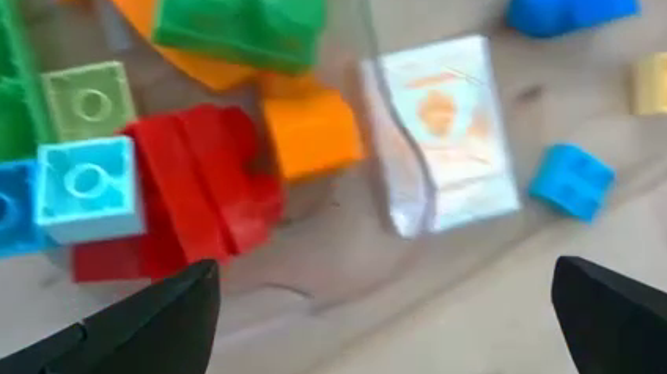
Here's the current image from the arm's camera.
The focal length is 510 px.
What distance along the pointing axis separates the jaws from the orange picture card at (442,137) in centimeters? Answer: 15.1
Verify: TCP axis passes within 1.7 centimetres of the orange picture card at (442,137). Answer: No
